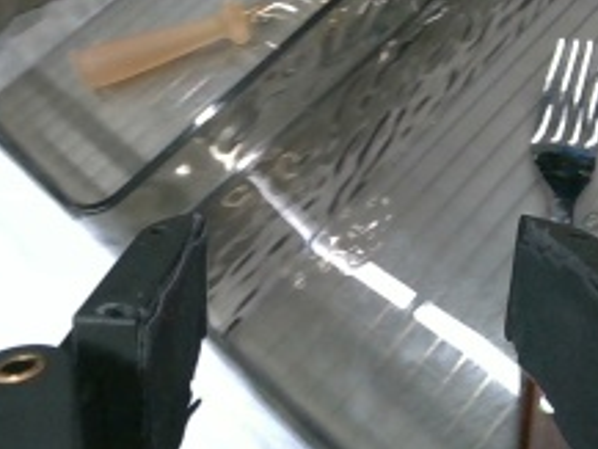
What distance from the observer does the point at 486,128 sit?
0.799 feet

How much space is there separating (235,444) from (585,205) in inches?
6.07

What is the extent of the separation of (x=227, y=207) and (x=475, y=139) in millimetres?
116

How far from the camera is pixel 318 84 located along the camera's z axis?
7.32 inches

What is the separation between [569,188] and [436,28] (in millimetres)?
79

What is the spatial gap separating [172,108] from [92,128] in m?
0.04

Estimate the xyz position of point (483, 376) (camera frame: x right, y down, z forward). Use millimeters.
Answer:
(62, 51, 202)

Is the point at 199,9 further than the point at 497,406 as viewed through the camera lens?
Yes

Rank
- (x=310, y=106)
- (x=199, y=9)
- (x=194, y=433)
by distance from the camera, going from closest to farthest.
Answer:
1. (x=310, y=106)
2. (x=194, y=433)
3. (x=199, y=9)

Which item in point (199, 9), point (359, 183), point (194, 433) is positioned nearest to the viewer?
point (194, 433)

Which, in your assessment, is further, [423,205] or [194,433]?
[423,205]

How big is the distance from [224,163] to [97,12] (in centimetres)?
17.7

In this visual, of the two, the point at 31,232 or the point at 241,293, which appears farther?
the point at 31,232

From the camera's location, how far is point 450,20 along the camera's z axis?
0.21 m

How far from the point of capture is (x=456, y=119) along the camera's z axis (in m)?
0.25

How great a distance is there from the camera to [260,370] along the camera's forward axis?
21.2 cm

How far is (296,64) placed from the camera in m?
0.18

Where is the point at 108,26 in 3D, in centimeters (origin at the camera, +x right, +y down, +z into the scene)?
(-9.5, -10.0, 29.8)

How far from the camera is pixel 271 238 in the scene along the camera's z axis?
205 mm

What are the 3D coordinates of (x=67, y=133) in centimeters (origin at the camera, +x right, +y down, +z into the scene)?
(-10.4, -4.1, 26.9)

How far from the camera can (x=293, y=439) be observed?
0.656 ft

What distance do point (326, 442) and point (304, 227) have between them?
0.07m

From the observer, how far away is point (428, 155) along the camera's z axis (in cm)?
24.0
